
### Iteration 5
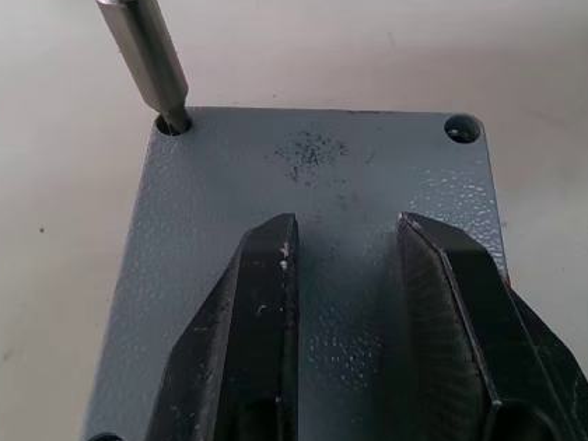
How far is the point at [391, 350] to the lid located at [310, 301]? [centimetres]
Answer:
1.6 cm.

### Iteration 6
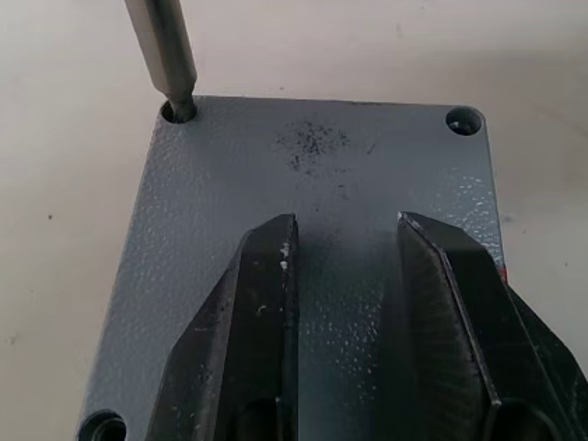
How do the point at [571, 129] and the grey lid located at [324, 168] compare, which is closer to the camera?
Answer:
The grey lid located at [324, 168].
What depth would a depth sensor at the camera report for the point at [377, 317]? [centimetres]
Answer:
9.5 cm.
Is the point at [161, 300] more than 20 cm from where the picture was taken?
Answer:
No.

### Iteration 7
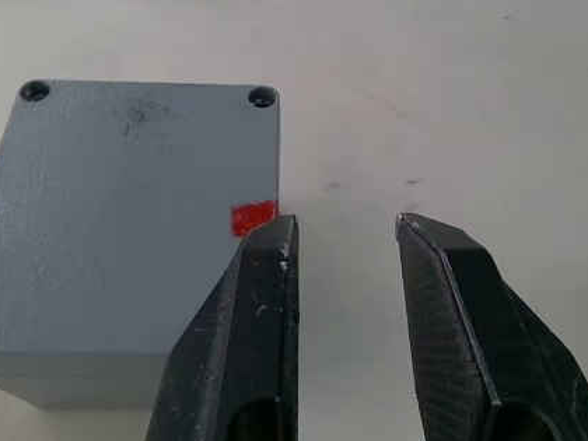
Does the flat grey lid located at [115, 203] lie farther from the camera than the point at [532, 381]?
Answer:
Yes.
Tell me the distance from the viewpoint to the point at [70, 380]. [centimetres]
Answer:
12.7 cm.

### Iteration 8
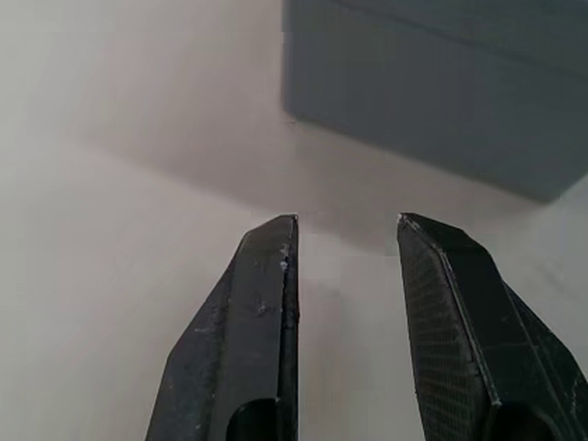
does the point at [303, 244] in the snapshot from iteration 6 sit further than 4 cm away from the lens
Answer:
Yes.
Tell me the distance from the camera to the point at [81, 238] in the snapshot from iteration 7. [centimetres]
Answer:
12.4 cm.
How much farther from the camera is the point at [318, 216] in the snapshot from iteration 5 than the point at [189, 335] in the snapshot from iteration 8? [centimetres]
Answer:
3.6 cm.
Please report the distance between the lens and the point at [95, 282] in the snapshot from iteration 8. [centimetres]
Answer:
11.0 cm.
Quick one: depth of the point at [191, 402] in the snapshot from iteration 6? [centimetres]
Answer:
6.3 cm.
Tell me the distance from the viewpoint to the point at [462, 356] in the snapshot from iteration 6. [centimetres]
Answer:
6.7 cm.
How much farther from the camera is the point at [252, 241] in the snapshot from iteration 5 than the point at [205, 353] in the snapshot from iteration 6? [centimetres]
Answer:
2.0 cm.
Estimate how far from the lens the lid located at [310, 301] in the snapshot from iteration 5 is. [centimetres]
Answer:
9.6 cm.
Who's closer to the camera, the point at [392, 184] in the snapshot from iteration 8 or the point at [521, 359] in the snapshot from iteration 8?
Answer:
The point at [521, 359] in the snapshot from iteration 8.
